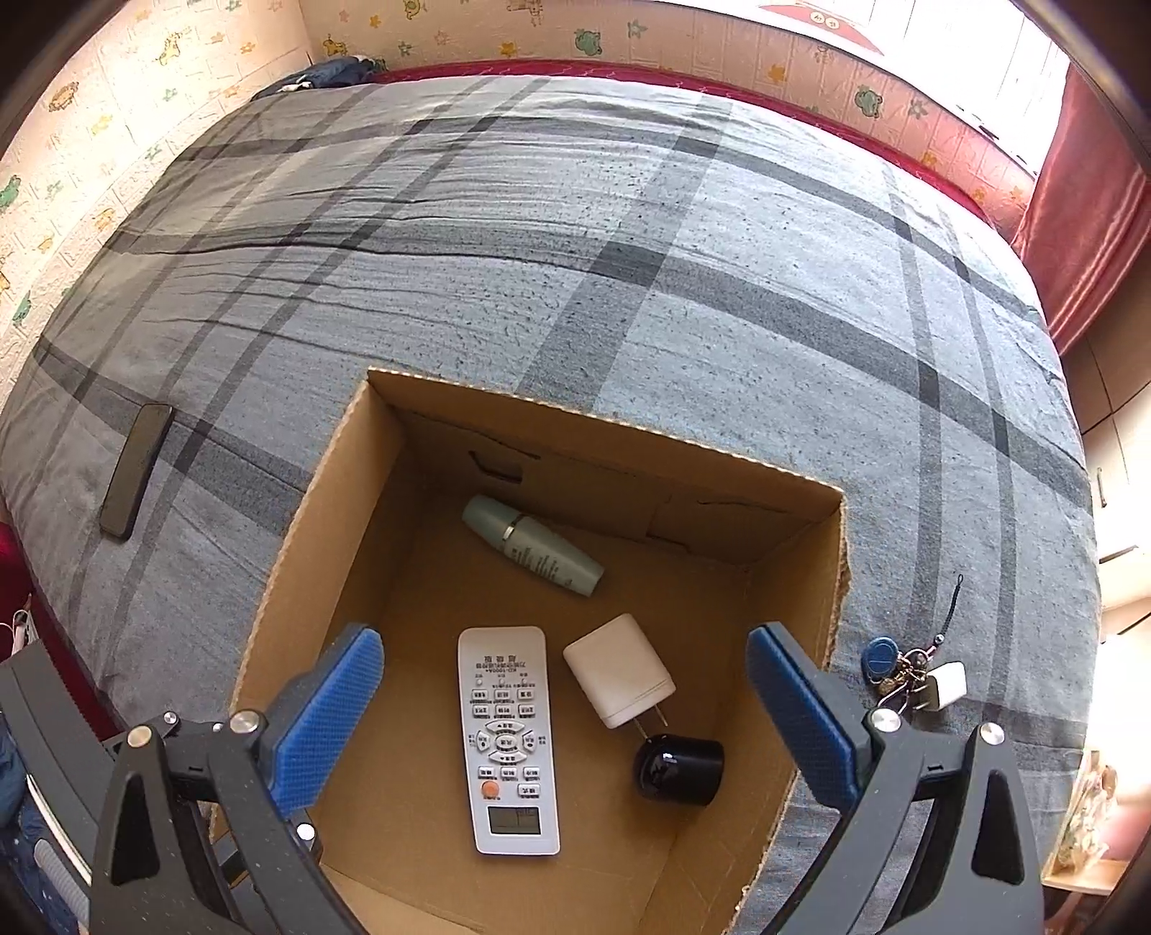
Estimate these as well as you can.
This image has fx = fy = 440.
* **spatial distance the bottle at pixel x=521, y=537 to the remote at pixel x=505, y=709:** 9.5 centimetres
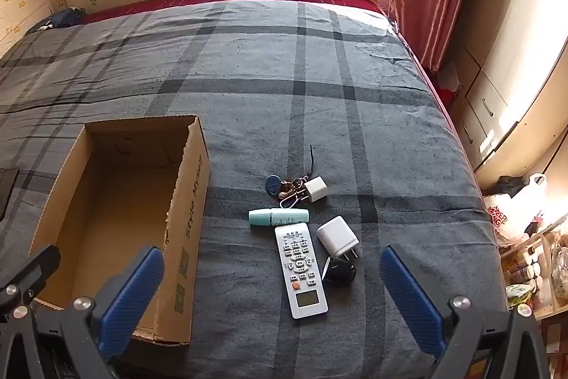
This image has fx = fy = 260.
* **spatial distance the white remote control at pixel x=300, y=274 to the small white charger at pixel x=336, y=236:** 7.4 centimetres
